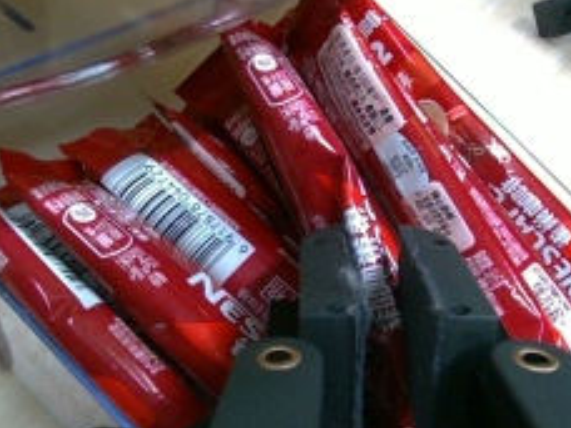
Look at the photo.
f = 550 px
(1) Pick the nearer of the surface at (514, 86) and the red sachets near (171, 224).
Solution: the red sachets near (171, 224)
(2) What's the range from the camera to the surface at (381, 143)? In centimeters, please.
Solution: 11.3cm
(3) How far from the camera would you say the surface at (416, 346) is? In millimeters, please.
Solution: 82mm
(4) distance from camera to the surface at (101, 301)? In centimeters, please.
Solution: 9.9cm
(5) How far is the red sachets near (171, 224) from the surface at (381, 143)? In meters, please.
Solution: 0.046m
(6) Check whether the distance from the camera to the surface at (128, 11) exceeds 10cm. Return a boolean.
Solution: false
